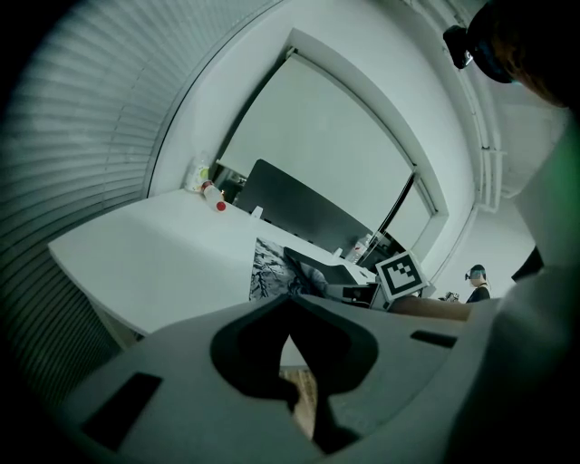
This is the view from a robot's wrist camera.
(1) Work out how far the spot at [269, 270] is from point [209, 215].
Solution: 11.0in
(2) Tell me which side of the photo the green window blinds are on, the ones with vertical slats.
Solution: The slats are horizontal; they're on the left.
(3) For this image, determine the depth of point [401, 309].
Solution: 6.1in
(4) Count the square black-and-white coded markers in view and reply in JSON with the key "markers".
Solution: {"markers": 1}
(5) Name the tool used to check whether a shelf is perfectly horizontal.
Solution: A spirit level
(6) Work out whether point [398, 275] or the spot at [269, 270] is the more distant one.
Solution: The spot at [269, 270]
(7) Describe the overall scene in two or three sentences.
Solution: A wide fisheye view shows a white table in a room with pale walls, with slatted blinds on the left and a covered window behind the table. Bottles and a few dark items sit on the table, and the gripper's dark jaws are in the foreground. Part of a person is close by at the upper right, and another person is in the background on the right.
